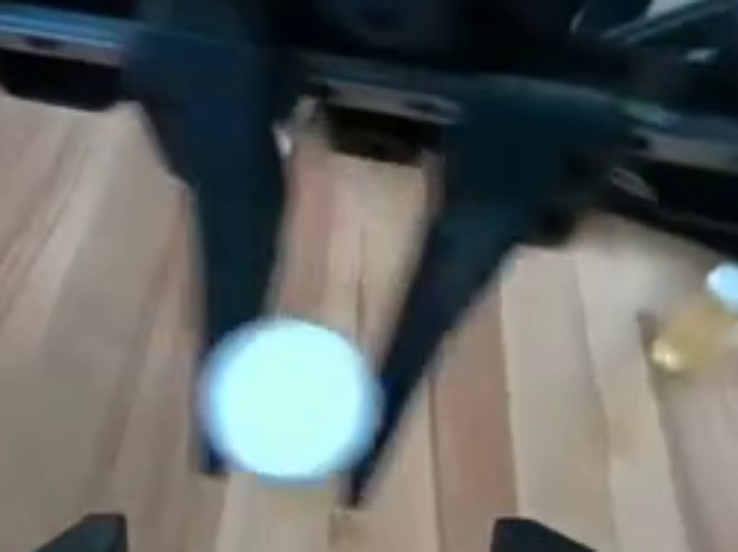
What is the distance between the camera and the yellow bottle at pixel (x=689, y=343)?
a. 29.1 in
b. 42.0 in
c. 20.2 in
c
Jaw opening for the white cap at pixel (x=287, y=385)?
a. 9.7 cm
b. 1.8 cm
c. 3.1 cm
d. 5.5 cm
c
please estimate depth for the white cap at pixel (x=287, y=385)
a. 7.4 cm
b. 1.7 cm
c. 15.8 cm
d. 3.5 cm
c
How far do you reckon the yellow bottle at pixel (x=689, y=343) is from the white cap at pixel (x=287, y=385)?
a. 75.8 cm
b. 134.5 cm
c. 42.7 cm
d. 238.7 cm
c
